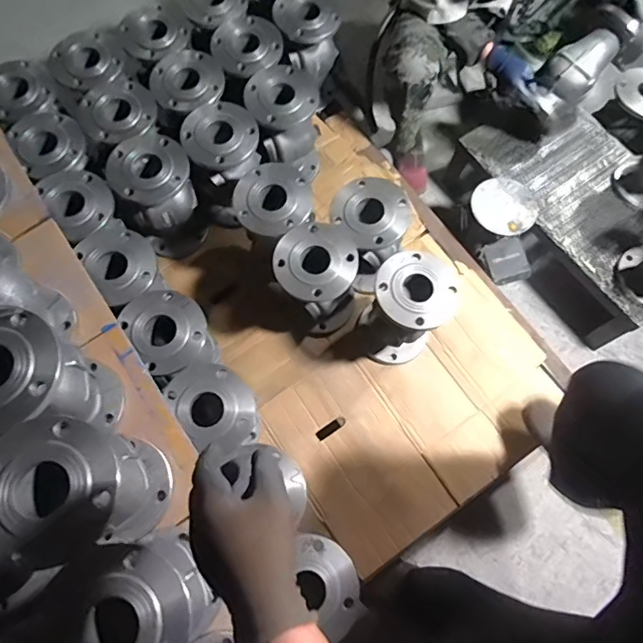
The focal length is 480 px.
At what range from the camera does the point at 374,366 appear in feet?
4.03

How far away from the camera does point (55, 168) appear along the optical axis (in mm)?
1082

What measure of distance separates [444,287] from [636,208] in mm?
746

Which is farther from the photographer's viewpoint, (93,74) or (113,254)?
(93,74)

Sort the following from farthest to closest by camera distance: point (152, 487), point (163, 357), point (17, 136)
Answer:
point (17, 136)
point (163, 357)
point (152, 487)

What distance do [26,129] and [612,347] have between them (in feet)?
5.47

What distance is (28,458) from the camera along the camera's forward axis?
591mm

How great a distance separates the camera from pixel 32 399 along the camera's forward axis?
0.63 meters

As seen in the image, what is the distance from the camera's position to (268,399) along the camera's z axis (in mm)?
1171

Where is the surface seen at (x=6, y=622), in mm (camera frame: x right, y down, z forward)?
(-366, 351, 557)

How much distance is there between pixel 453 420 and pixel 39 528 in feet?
2.97

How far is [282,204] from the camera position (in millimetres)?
1085

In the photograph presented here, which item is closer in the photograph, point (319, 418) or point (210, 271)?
point (319, 418)

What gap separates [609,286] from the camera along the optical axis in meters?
1.26

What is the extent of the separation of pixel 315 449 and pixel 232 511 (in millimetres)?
765

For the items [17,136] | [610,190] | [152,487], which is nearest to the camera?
[152,487]

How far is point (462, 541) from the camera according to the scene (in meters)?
1.22

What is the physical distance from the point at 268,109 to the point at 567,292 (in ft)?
3.31

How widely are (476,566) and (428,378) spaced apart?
481mm

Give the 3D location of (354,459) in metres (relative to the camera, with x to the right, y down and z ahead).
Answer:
(0.079, 0.333, 1.153)

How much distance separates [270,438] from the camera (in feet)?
3.74

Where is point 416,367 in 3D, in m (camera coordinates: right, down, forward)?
(0.245, 0.118, 1.228)

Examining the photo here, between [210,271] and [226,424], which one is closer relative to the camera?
[226,424]
